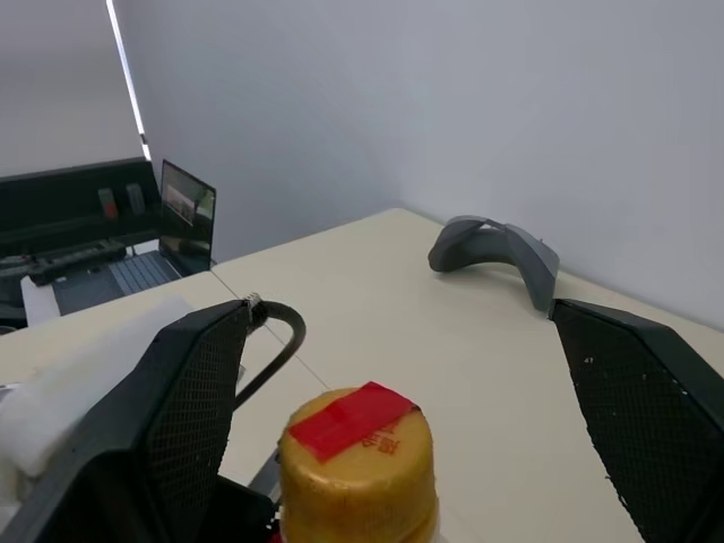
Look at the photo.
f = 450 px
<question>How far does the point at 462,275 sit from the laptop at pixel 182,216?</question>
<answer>Roughly 56.0 cm</answer>
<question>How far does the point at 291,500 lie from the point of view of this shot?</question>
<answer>Roughly 8.5 cm</answer>
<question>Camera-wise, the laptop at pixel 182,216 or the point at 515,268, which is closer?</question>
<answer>The point at 515,268</answer>
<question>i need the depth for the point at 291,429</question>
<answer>Roughly 9.1 cm</answer>
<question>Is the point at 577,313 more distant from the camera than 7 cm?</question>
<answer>Yes</answer>
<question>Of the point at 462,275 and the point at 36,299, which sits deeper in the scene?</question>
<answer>The point at 36,299</answer>
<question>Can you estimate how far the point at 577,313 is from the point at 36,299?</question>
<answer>Roughly 96.7 cm</answer>
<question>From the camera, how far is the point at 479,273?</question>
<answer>Roughly 59.9 cm</answer>
